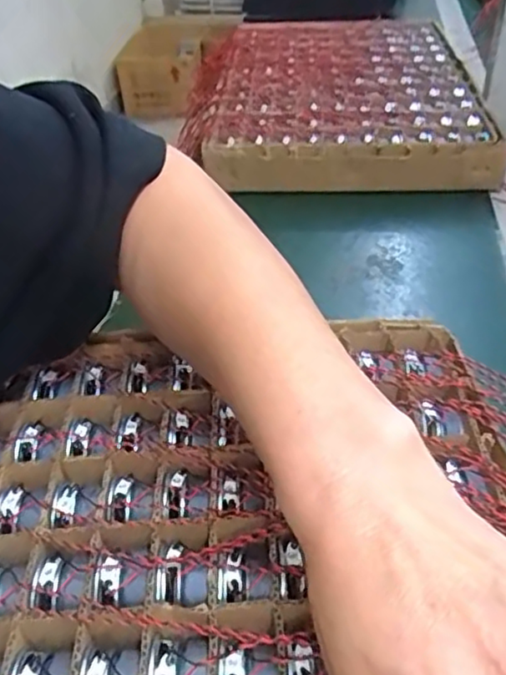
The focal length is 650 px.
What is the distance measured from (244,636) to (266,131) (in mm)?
535

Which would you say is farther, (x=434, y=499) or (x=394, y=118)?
(x=394, y=118)

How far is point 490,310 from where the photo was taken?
0.48m

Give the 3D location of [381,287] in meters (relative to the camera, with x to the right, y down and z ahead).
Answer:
(0.100, -0.038, 0.511)

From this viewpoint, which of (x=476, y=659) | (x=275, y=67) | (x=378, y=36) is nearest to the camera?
(x=476, y=659)

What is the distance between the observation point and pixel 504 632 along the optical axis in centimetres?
16.9

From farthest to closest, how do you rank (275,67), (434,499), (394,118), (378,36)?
(378,36) → (275,67) → (394,118) → (434,499)

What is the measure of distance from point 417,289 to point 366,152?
0.17 metres

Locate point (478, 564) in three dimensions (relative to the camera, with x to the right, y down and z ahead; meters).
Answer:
(0.067, 0.067, 0.189)

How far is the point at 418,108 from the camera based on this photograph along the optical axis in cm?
70.5

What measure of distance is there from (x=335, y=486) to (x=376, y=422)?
1.13 inches

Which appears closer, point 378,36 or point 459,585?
point 459,585

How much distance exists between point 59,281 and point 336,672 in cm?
20.8

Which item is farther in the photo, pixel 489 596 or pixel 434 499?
pixel 434 499

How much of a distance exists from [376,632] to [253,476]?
130 millimetres

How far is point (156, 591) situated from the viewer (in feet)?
0.86

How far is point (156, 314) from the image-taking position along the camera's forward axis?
1.032 ft

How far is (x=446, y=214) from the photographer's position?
23.51 inches

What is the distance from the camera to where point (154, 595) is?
0.856 ft

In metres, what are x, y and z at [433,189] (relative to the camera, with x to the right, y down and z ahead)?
(0.167, -0.136, 0.611)

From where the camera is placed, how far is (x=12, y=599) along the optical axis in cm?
25.6

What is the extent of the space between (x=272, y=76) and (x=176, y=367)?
54.1cm

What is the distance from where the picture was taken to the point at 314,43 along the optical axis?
90.6 cm
